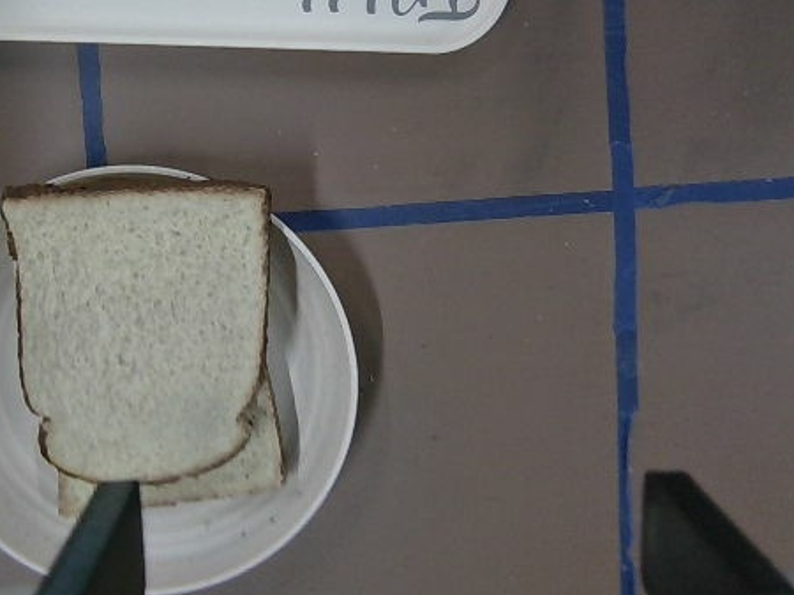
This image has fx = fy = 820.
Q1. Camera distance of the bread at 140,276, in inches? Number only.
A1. 13.5

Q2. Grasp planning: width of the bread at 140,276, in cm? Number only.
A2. 10.2

